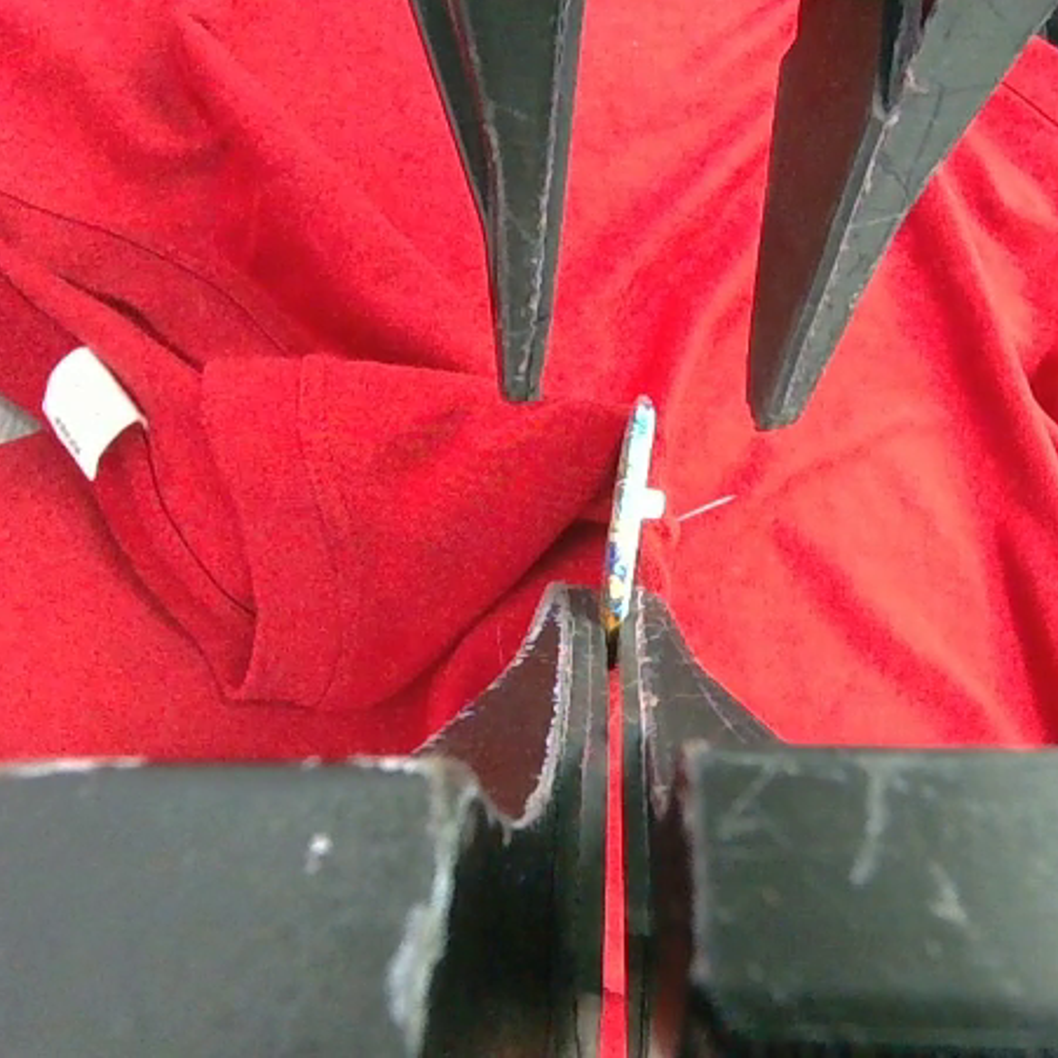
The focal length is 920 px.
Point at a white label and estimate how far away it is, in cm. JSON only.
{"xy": [90, 407], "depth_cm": 22.3}
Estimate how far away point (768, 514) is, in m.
0.313
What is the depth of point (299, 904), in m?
0.031
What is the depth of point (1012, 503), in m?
0.348
